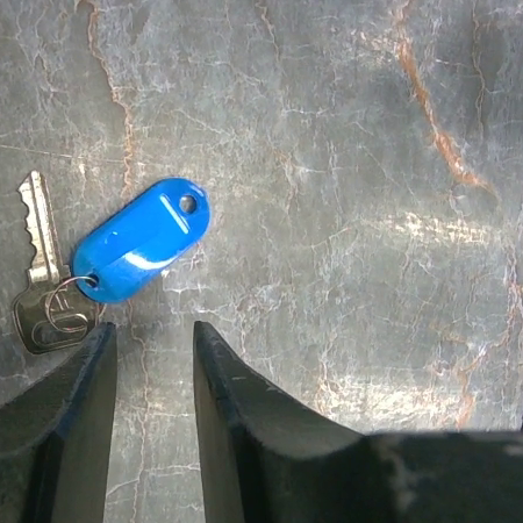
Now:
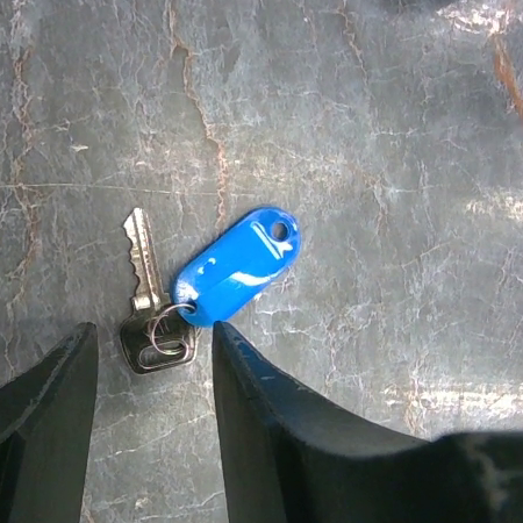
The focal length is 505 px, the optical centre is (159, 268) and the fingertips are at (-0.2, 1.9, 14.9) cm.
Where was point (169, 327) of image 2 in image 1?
[68, 302]
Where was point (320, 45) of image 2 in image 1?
[232, 15]
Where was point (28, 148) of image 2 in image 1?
out of view
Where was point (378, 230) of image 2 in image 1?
[288, 209]
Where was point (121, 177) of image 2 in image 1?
[17, 136]
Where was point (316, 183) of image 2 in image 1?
[227, 156]
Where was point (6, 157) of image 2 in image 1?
out of view
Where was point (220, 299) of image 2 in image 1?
[124, 273]
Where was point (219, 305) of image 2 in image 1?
[123, 280]
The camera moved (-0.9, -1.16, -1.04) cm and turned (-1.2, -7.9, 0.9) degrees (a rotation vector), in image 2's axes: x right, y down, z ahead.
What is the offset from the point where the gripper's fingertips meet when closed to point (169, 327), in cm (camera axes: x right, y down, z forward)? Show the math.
In image 1: (68, 302)
Lens distortion: small
With the camera's turn undone = (68, 302) rotated by (1.2, 7.9, -0.9) degrees = (139, 292)
Shift in y = 292 - 327 = -35 px
Pixels from centre = 292 - 268 = 24 px
Depth = (focal length · move down - pixels from centre · move ahead) / shift = (505 · (-1.16) - 24 · (-1.04)) / (-35) = (-585.8 - (-24.96)) / (-35) = -560.84 / (-35) = 16.0 cm
Right of the camera = (x - centre x) · depth / focal length = (169 - 159) · 16.0 / 505 = 0.3 cm
Down from the camera = (y - centre y) · depth / focal length = (327 - 268) · 16.0 / 505 = 1.9 cm
From the fingertips = (right, down, depth) - fingertips = (0.3, 1.9, 16.0) - (-0.2, 1.9, 14.9) = (0.5, 0.0, 1.1) cm
Would the fingertips close on that exact spot? maybe
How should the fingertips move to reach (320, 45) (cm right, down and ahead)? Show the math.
In image 1: (232, 15)
Lens distortion: small
With the camera's turn undone = (232, 15) rotated by (1.2, 7.9, -0.9) degrees = (302, -8)
Shift in y = -8 - 45 = -53 px
Pixels from centre = -8 - 268 = -276 px
Depth = (focal length · move down - pixels from centre · move ahead) / shift = (505 · (-1.16) - (-276) · (-1.04)) / (-53) = (-585.8 - 287.04) / (-53) = -872.84 / (-53) = 16.5 cm
Right of the camera = (x - centre x) · depth / focal length = (320 - 159) · 16.5 / 505 = 5.3 cm
Down from the camera = (y - centre y) · depth / focal length = (45 - 268) · 16.5 / 505 = -7.3 cm
From the fingertips = (right, down, depth) - fingertips = (5.3, -7.3, 16.5) - (-0.2, 1.9, 14.9) = (5.5, -9.2, 1.6) cm
Would the fingertips close on that exact spot? no
